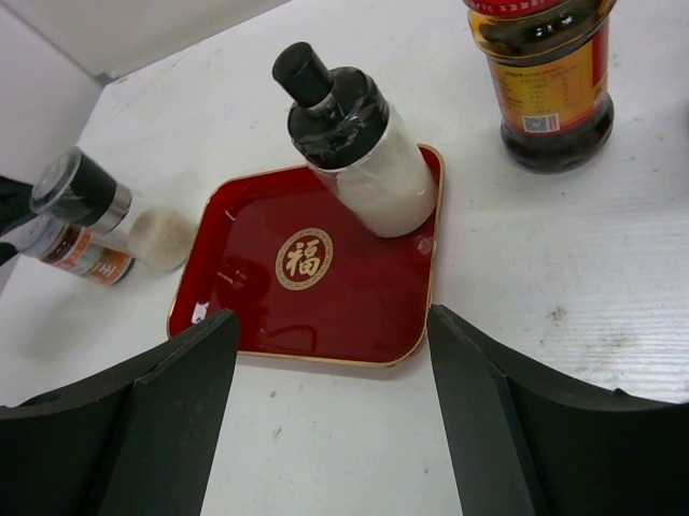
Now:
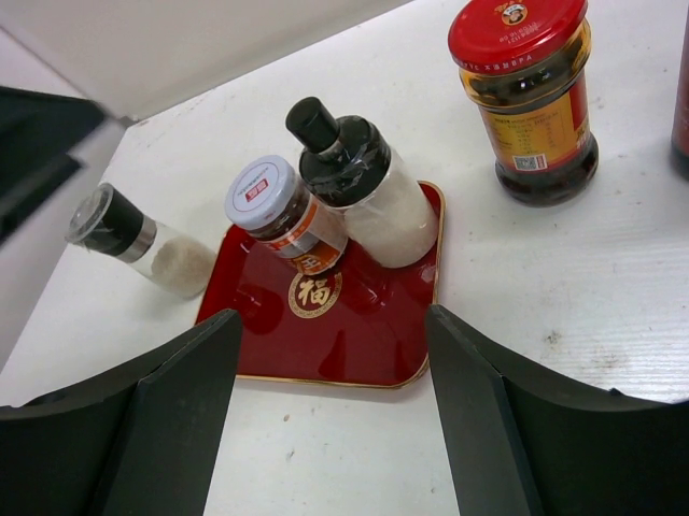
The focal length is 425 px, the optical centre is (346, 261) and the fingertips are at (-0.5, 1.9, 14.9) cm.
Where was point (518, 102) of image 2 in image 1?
[534, 52]
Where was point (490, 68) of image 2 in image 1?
[506, 9]
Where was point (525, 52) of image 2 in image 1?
out of view
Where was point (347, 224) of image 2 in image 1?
[339, 188]
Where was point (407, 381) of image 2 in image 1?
[401, 358]
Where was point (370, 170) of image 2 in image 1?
[366, 128]
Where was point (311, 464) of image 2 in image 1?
[299, 443]
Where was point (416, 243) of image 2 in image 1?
[413, 211]
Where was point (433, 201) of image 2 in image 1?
[432, 166]
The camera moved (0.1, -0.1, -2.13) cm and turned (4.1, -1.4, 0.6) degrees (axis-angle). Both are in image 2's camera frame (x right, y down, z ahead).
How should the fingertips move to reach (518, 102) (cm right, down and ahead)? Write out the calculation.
Match in image 1: (534, 52)
Lens distortion: small
Without the rotation = (534, 52) rotated by (-4.1, 1.4, -0.6) degrees = (538, 85)
Disparity in x = 538 − 518 = 20 px
Pixels from centre = 538 − 346 = 192 px
Depth = (focal length × move right − pixels from centre × move ahead) / disparity = (425 × 0.1 − 192 × (-2.13)) / 20 = (42.5 − (-408.96)) / 20 = 451.46 / 20 = 22.6 cm
Right of the camera ≈ 9.2 cm
Down from the camera ≈ -8.6 cm
Offset = (right, down, depth) − fingertips = (9.2, -8.6, 22.6) − (-0.5, 1.9, 14.9) = (9.7, -10.5, 7.7) cm
Is that point where the fingertips would close? no
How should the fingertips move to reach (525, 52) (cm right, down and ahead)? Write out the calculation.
Match in image 1: out of view, so can't triangulate
Depth ≈ 19.6 cm
Right of the camera ≈ 8.4 cm
Down from the camera ≈ -9.8 cm
Offset = (right, down, depth) − fingertips = (8.4, -9.8, 19.6) − (-0.5, 1.9, 14.9) = (8.9, -11.7, 4.7) cm
Is that point where the fingertips would close? no
